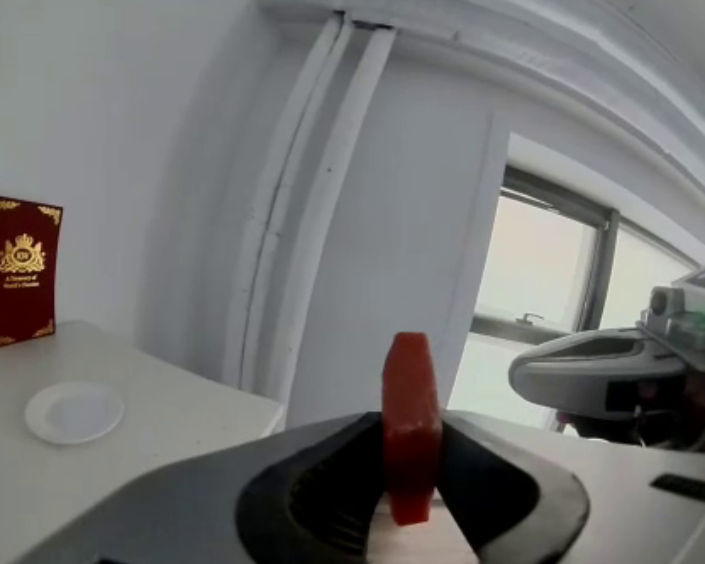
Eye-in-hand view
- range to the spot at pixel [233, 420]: 0.38 m
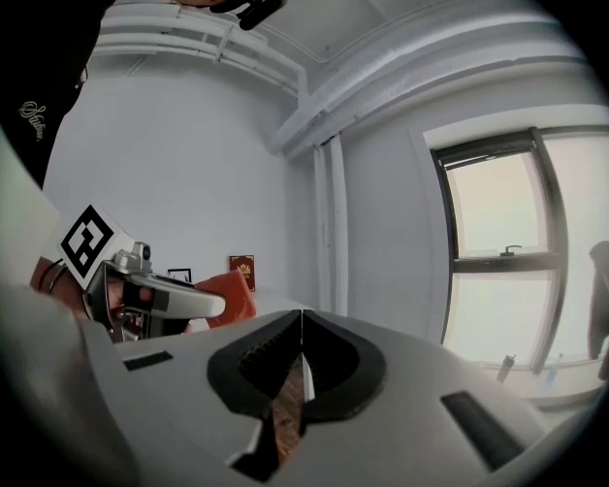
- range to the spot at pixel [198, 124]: 0.82 m
